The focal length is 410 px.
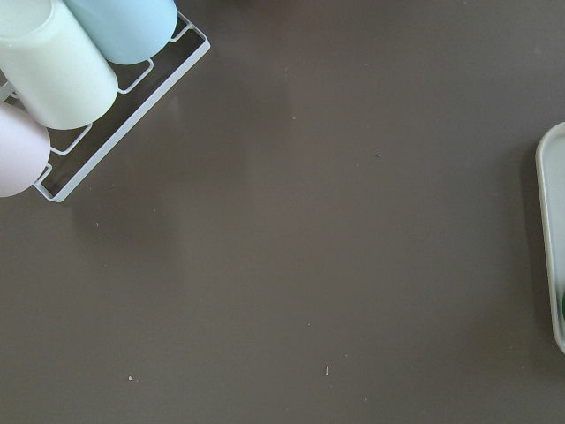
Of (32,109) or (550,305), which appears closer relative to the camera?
(32,109)

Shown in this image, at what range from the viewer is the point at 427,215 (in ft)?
1.255

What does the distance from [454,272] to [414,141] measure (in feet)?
0.417

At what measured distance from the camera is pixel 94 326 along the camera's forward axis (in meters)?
0.396

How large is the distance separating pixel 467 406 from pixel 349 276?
0.152m

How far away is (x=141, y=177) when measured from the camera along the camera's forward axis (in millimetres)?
410

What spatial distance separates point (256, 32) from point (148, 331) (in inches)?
12.37

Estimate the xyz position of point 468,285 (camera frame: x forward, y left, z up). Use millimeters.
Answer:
(372, -168, -65)

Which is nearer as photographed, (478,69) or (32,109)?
(32,109)

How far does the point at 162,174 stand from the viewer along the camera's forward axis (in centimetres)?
40.8

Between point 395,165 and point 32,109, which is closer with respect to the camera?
point 32,109

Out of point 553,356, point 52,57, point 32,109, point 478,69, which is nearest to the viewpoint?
point 52,57

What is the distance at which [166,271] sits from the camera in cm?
39.6

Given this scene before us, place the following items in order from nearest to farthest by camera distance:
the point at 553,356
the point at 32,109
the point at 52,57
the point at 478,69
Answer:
the point at 52,57
the point at 32,109
the point at 553,356
the point at 478,69

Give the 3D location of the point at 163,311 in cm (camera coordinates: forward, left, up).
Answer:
(39.2, 11.4, -9.2)

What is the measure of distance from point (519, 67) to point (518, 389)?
0.970ft

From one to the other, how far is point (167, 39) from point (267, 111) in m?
0.116

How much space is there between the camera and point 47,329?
0.399m

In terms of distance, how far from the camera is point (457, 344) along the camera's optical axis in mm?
367

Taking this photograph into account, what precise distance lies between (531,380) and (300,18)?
40.1 cm

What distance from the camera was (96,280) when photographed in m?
0.401

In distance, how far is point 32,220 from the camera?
41.4 centimetres

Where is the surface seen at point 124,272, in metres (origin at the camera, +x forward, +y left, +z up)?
(0.400, 0.154, -0.056)
